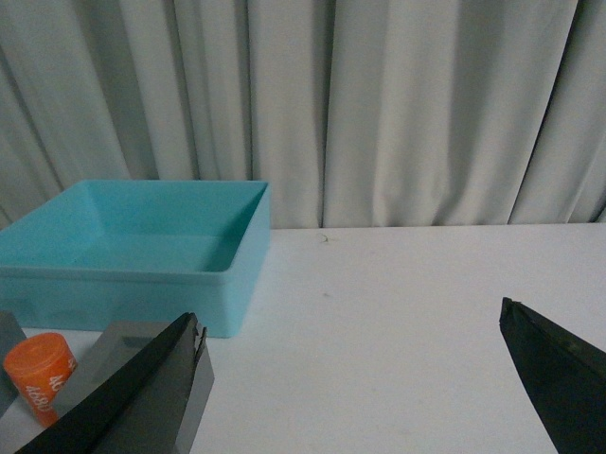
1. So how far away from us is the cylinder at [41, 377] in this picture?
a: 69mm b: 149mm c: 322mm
c
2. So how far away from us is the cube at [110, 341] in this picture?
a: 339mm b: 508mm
a
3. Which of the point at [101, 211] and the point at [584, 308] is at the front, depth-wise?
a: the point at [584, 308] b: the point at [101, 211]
a
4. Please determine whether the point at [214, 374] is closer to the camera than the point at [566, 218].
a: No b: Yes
b
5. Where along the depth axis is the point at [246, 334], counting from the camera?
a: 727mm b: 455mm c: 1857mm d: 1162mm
b
